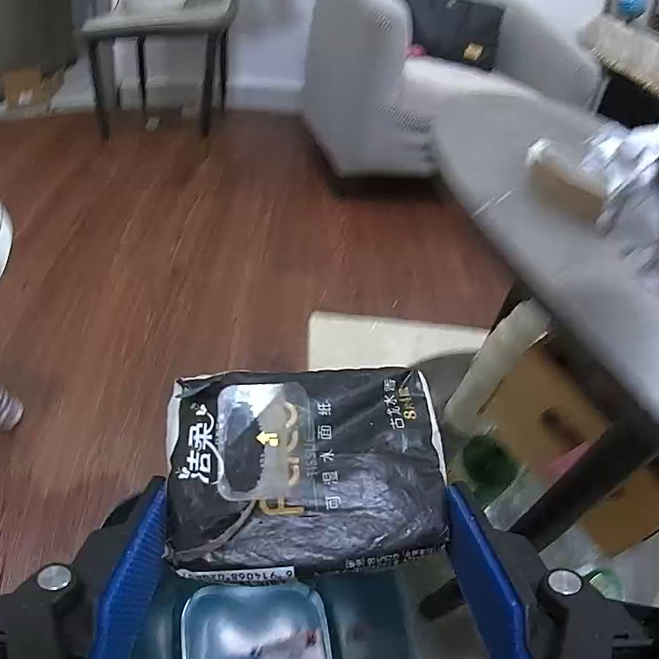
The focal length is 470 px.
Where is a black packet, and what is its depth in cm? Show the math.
Position in the image: (317, 471)
Edges: (169, 479), (444, 471)
Span in the image = √((444 - 169)² + (479 - 471)²) = 275 px
True span ≈ 6.6 cm
Depth = focal length × true span / span in the image = 470 × 6.6 / 275 = 11.3 cm
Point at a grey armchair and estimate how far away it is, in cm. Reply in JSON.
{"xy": [372, 100], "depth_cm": 89.4}
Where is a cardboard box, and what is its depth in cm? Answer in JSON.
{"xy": [537, 408], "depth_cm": 27.6}
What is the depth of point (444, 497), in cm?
10.5
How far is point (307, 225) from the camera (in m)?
1.067
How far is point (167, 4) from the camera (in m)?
0.982
